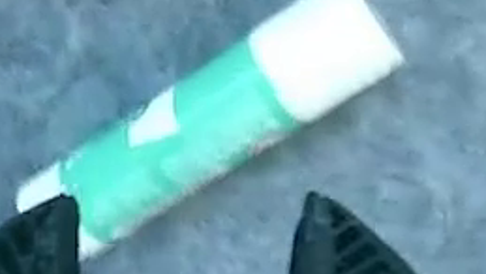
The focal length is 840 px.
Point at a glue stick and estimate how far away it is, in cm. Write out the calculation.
Position in the image: (321, 49)
Endpoints: (178, 82), (232, 168)
Span in pixels = sqrt((232 - 178)^2 + (168 - 82)^2) = 102 px
True span ≈ 2.0 cm
Distance from the camera = focal length * true span / span in pixels = 840 * 2.0 / 102 = 16.5 cm
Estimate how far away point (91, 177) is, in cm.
17.2
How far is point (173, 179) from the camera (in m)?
0.166
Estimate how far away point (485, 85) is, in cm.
16.4
